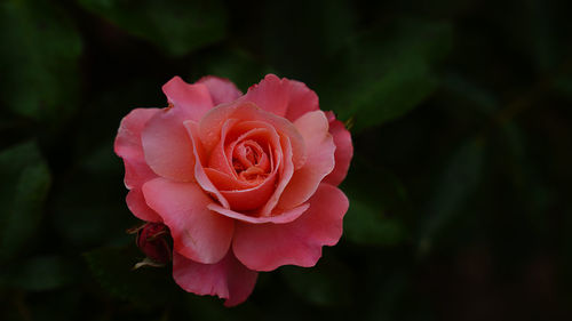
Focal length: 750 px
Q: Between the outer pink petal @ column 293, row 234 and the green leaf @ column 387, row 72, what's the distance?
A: 12.8 cm.
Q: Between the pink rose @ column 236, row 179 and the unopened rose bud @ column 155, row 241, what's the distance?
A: 3.8 cm.
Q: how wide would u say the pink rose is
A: 8.5 cm.
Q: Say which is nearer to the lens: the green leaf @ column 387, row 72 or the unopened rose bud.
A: The unopened rose bud.
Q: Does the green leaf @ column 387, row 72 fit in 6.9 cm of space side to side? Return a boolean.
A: True
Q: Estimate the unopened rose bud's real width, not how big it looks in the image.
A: 1.5 cm.
